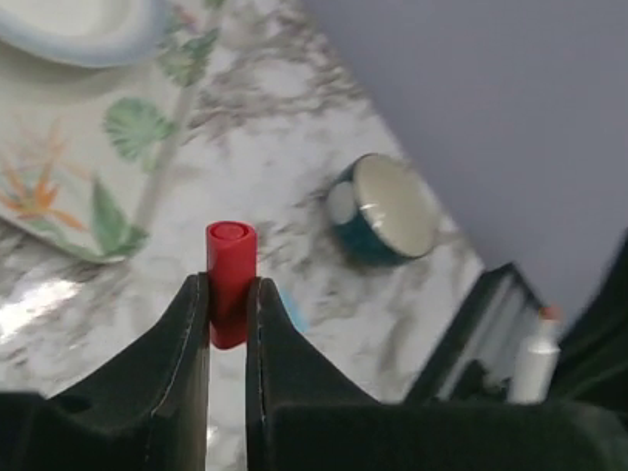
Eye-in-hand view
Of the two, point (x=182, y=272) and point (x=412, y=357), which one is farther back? point (x=412, y=357)
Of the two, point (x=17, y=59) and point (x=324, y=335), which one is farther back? point (x=324, y=335)
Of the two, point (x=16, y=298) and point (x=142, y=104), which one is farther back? point (x=142, y=104)
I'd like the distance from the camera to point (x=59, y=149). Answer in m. ~0.414 m
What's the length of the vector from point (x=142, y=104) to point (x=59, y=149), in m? ~0.094 m
